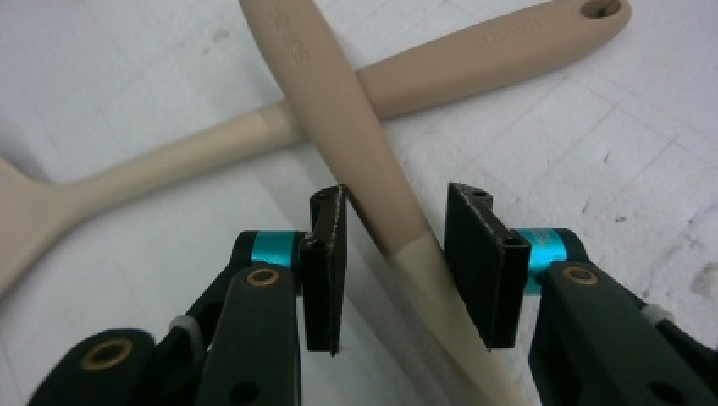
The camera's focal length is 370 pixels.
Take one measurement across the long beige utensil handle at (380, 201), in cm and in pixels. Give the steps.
Actual size ≈ 1.5 cm
Edges: (360, 213), (409, 186)
Size in pixels = √((409 - 360)² + (213 - 186)²) = 56 px
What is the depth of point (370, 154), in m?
0.103
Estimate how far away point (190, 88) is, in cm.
16.2
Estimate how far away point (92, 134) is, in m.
0.163
